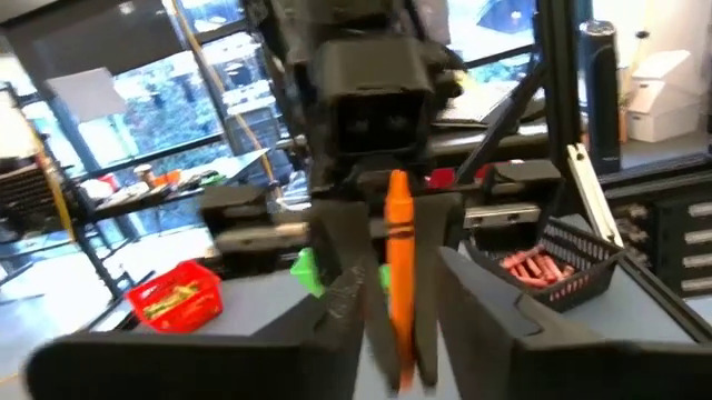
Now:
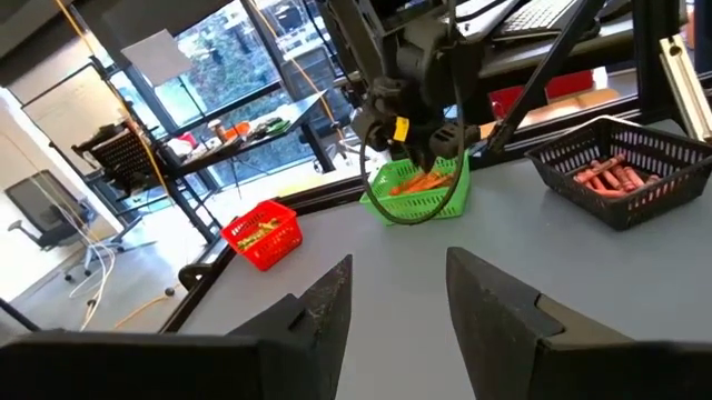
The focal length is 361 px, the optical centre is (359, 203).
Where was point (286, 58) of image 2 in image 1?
[230, 113]
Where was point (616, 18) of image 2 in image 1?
[533, 120]
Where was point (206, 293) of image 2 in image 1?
hidden
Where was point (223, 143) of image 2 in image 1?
[149, 190]
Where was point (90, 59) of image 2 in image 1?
[5, 84]
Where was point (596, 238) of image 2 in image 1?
hidden
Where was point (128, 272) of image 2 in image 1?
[2, 330]
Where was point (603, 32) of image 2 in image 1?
[522, 131]
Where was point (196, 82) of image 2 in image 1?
[131, 123]
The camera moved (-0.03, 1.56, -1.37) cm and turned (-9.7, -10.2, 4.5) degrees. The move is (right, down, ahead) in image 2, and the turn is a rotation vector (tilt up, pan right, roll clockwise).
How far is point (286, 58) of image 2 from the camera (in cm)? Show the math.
In image 1: (230, 113)
Lens distortion: small
Corrected for the turn = (230, 113) rotated by (9.7, 10.2, -4.5) degrees = (285, 59)
Parallax in x = 285 - 286 = -1 px, too small to triangulate
Depth ≈ 322.0 cm
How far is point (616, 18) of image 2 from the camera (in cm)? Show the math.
In image 1: (533, 120)
Lens distortion: small
Corrected for the turn = (533, 120) rotated by (9.7, 10.2, -4.5) degrees = (624, 19)
Parallax in x = 624 - 616 = 8 px, too small to triangulate
Depth ≈ 68.9 cm
